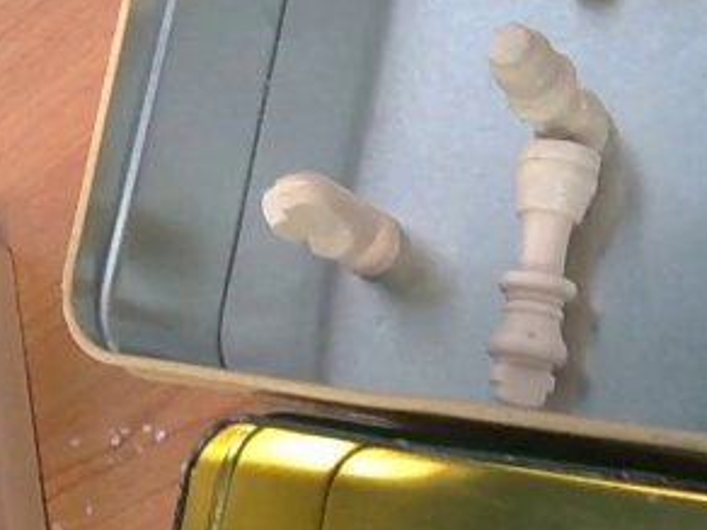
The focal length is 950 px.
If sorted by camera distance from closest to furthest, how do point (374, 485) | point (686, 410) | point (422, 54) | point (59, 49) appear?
point (686, 410) < point (374, 485) < point (422, 54) < point (59, 49)

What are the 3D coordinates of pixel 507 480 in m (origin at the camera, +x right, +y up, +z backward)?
(0.033, -0.046, -0.198)

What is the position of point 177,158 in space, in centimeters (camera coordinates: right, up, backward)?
(-4.2, 2.5, -23.5)

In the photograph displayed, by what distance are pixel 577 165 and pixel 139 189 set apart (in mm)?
100

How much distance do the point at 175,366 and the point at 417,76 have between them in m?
0.101

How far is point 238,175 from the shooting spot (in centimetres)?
25.4

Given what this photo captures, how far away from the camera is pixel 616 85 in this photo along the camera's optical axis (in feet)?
0.694

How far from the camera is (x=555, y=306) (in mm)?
191

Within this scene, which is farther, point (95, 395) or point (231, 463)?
point (95, 395)

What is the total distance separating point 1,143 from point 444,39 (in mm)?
166

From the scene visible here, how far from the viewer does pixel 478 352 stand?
0.212 m

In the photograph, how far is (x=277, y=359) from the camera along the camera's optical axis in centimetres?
24.1

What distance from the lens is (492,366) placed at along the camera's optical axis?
19.3 cm

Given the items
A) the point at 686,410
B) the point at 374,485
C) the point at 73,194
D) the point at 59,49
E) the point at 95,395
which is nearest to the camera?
the point at 686,410

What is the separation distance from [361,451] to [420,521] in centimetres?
2.2

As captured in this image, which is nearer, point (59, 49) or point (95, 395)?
point (95, 395)

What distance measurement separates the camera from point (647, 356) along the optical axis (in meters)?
0.191

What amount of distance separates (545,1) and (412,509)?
123 mm

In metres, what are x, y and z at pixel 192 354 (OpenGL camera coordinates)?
(-0.040, -0.023, -0.240)

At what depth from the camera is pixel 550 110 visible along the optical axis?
191 mm

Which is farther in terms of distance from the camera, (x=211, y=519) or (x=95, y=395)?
(x=95, y=395)

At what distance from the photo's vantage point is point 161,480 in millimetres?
253

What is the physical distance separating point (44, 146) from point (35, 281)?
1.81 inches
